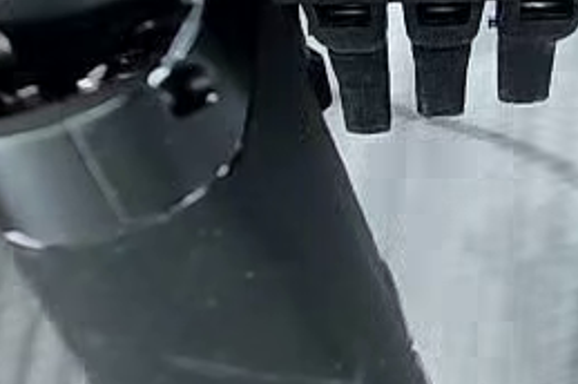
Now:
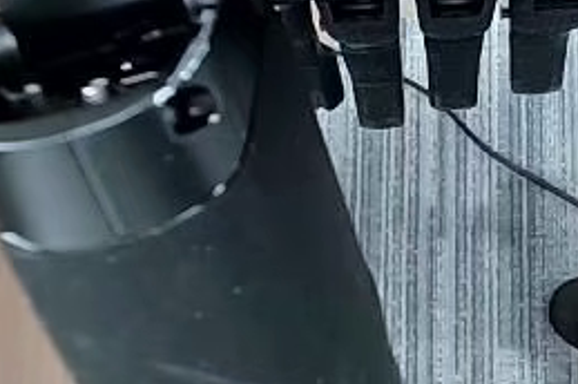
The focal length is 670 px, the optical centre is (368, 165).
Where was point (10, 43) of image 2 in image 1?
on the gripper
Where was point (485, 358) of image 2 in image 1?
hidden
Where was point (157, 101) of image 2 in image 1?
moved
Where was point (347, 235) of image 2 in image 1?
on the gripper
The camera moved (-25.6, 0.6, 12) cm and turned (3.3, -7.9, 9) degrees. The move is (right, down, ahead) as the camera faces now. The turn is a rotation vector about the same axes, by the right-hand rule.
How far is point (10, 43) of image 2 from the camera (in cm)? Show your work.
In image 1: it moves with the camera, so can't triangulate
Depth by eye ≈ 6.6 cm
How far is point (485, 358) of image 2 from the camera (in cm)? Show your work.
In image 1: hidden, so can't triangulate
Depth by eye ≈ 59.8 cm
